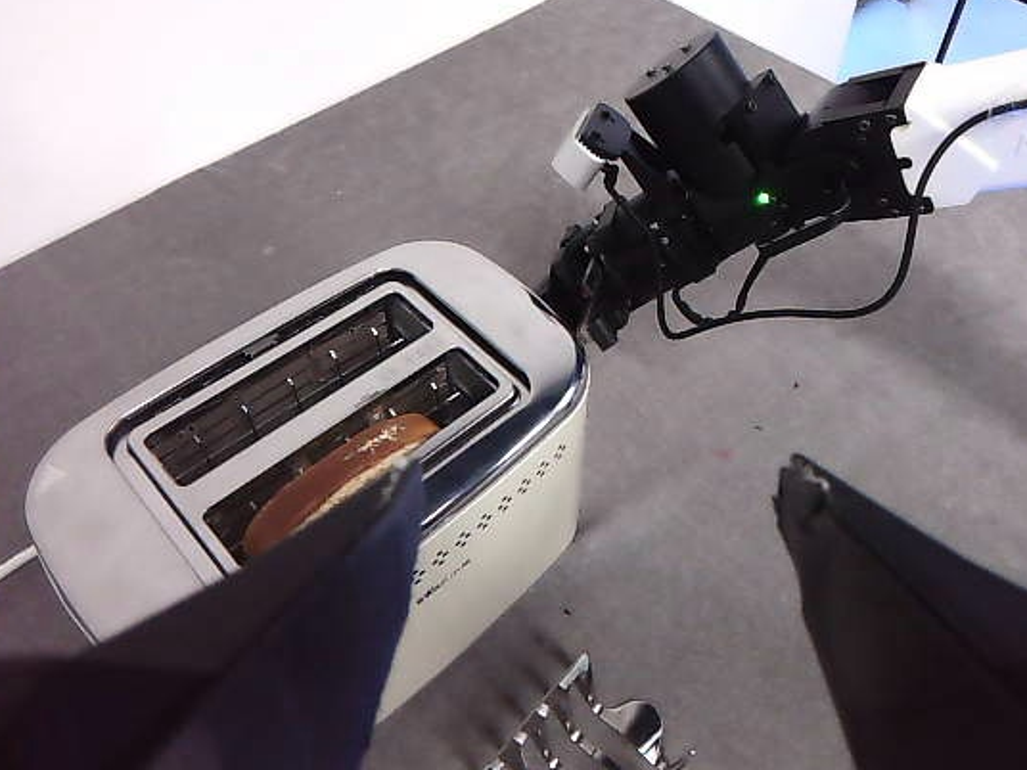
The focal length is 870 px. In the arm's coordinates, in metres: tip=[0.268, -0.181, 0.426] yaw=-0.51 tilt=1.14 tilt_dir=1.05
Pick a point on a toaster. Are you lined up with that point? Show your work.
Toaster: at (144, 497)
Where the gripper would land if lowered straight down: below the image
Gap right in the image ~ -0.198 m
Gap up in the image ~ 0.139 m
Image right, in the arm's axes = (cos(yaw), sin(yaw)) = (cos(-0.51), sin(-0.51)) = (0.873, -0.488)
Image up, in the arm's axes = (-sin(yaw), cos(yaw)) = (0.488, 0.873)
Move = gap right * image right + gap up * image up = -0.198 * (0.873, -0.488) + 0.139 * (0.488, 0.873) = (-0.105, 0.218) m
Target = tip + move = (0.268, -0.181) + (-0.105, 0.218) = (0.163, 0.037) m
Length of the move = sqrt((-0.105)**2 + 0.218**2) = 0.242 m
Lined up (within 0.02 m)? 0.242 >= 0.02, so no
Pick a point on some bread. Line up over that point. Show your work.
Bread: at (374, 449)
Where the gripper would land if lowered straight down: below the image
Gap right in the image ~ -0.100 m
Gap up in the image ~ 0.161 m
Image right, in the arm's axes = (cos(yaw), sin(yaw)) = (cos(-0.51), sin(-0.51)) = (0.873, -0.488)
Image up, in the arm's axes = (-sin(yaw), cos(yaw)) = (0.488, 0.873)
Move = gap right * image right + gap up * image up = -0.100 * (0.873, -0.488) + 0.161 * (0.488, 0.873) = (-0.009, 0.189) m
Target = tip + move = (0.268, -0.181) + (-0.009, 0.189) = (0.259, 0.008) m
Length of the move = sqrt((-0.009)**2 + 0.189**2) = 0.189 m
Lined up to begin with (within 0.02 m)? 0.189 >= 0.02, so no
